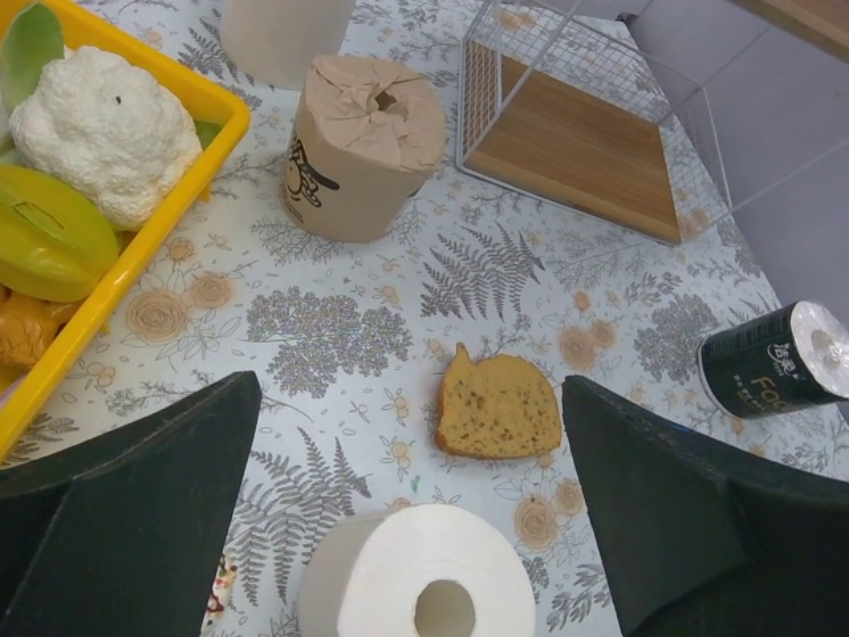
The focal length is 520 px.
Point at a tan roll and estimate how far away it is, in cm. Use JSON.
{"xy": [366, 142], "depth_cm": 34.5}
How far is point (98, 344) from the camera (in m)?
0.338
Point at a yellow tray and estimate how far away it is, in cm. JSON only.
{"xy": [204, 98], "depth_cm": 37.5}
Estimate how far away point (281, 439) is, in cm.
36.1
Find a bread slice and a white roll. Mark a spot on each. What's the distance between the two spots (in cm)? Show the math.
Bread slice: pixel (499, 412), depth: about 41.1 cm
White roll: pixel (426, 569), depth: about 26.7 cm
Difference in the image plane: about 8.4 cm
Depth difference = 41.1 - 26.7 = 14.4 cm
Total distance = sqrt(difference in the image plane^2 + depth difference^2) = sqrt(8.4^2 + 14.4^2) = 16.7 cm
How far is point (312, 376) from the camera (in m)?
0.388
